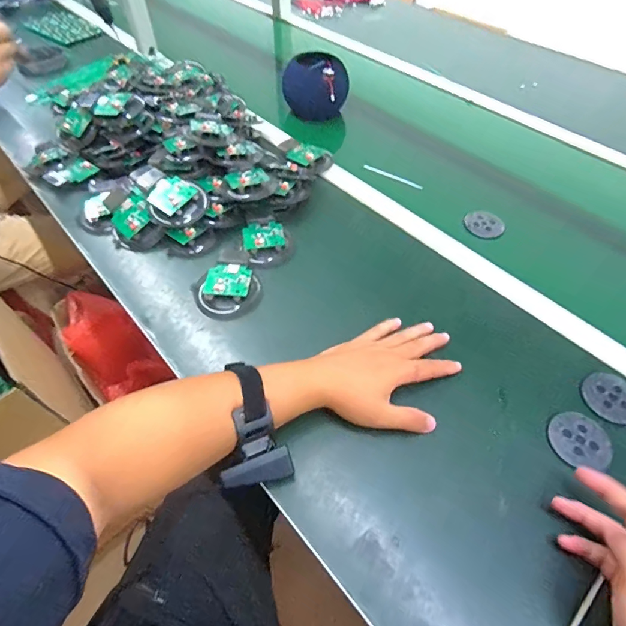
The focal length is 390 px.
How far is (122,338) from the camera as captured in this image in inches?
37.18

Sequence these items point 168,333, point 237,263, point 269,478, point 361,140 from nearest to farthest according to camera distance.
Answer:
point 269,478 → point 168,333 → point 237,263 → point 361,140

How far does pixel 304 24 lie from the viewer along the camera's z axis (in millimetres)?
1187

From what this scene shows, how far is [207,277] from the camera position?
0.551m

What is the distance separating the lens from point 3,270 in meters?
0.892

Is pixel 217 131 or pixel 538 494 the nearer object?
pixel 538 494

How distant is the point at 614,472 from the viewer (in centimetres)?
41.1

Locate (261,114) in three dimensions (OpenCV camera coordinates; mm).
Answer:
(-308, -1194, 2366)

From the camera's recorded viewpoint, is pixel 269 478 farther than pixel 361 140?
No

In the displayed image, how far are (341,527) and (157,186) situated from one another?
52.6 cm

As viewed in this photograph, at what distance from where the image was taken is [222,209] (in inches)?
24.44

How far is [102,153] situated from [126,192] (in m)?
0.140

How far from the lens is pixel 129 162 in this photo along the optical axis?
2.251 feet

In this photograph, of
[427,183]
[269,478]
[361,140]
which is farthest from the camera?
[427,183]

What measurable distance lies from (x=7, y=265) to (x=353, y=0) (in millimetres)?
1261

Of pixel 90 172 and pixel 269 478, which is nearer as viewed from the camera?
pixel 269 478

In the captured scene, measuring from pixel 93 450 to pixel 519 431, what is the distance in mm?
427

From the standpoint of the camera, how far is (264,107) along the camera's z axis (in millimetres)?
2338

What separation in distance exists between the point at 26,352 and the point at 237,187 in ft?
1.836

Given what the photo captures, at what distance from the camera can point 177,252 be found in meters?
0.600

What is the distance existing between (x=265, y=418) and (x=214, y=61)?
242.9 cm

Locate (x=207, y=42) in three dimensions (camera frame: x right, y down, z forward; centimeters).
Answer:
(-57.3, -146.3, 213.3)

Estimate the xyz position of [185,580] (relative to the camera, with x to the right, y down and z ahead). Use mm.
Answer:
(-152, 319, 470)
